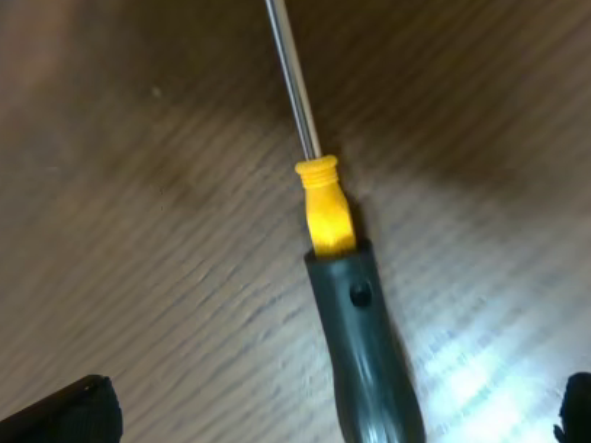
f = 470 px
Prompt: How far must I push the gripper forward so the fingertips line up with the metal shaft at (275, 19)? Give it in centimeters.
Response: 5.1 centimeters

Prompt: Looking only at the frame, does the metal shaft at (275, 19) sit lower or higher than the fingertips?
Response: higher

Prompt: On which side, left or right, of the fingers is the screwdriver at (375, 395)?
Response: right

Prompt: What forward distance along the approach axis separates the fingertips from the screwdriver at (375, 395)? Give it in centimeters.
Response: 2.3 centimeters

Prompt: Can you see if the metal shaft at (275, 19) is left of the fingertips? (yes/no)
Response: yes

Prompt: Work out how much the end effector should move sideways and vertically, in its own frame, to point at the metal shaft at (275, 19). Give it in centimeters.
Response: 1.4 centimeters to the left and 7.3 centimeters up

